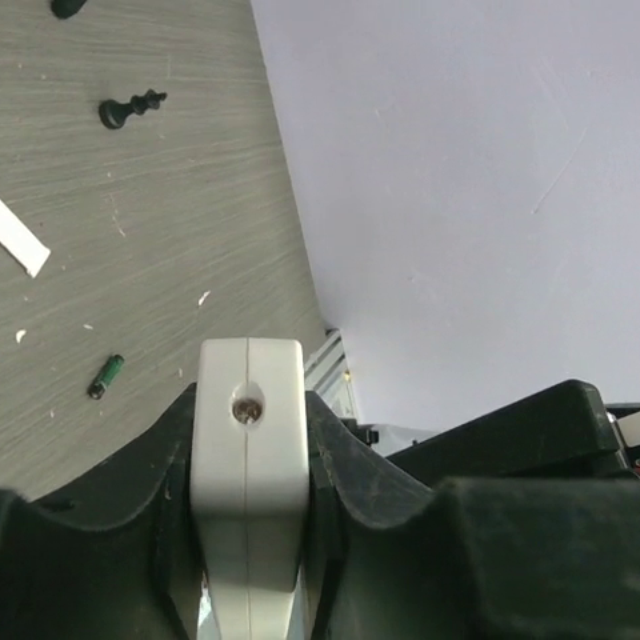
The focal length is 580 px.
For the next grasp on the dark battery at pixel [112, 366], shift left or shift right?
left
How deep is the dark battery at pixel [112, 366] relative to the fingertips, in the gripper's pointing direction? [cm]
19.6
